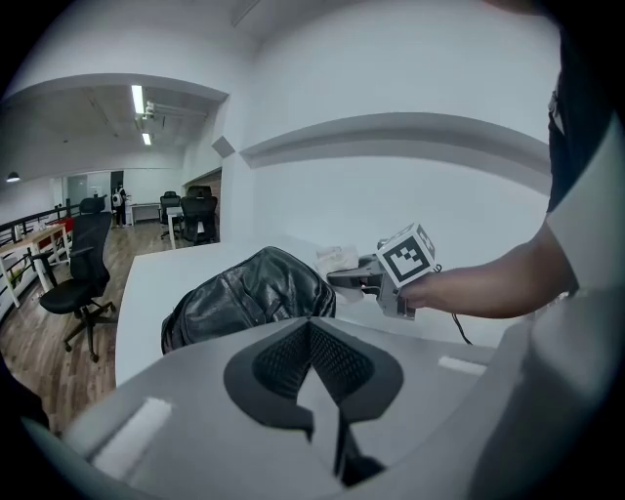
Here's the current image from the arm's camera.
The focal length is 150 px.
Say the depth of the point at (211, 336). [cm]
Around 20.3 cm.
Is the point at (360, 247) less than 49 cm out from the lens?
No.
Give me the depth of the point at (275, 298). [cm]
The depth is 27.3 cm.
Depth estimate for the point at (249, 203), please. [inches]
Maybe 58.7 in.
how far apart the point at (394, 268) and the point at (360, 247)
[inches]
Straight line: 26.3 in.
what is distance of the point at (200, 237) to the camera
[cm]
It's roughly 187.5 cm from the lens.
